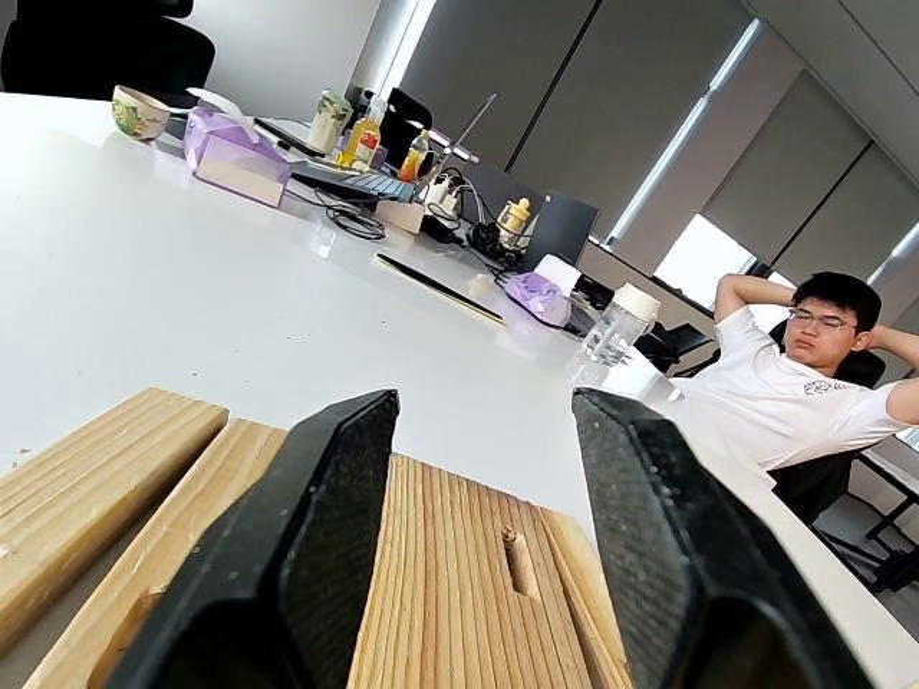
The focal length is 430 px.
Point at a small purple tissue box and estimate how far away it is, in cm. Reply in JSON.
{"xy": [224, 158], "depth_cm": 50.4}
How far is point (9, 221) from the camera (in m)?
0.261
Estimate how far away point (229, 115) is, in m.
0.513
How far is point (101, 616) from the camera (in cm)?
11.4
